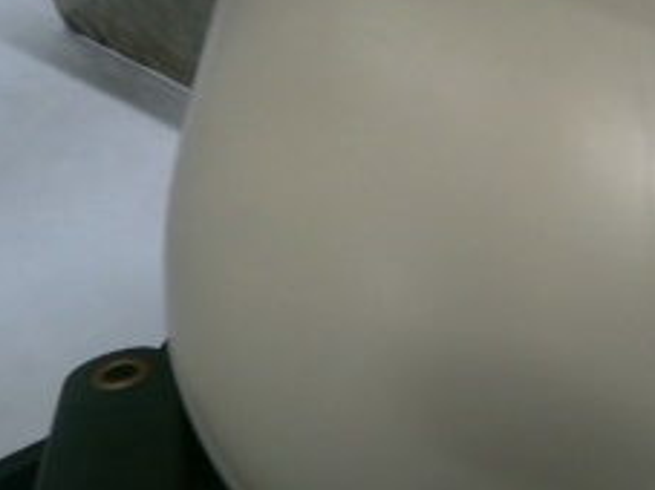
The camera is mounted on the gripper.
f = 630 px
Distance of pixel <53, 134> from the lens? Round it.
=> 29 centimetres.
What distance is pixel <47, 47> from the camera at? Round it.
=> 32 centimetres.
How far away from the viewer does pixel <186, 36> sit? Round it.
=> 26 centimetres.
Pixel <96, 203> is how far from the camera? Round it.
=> 26 centimetres.
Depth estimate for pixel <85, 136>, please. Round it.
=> 28 centimetres.
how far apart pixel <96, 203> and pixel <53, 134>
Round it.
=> 5 centimetres.
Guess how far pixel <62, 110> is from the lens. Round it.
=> 29 centimetres.
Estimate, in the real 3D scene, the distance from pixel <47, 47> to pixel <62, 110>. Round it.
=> 5 centimetres.
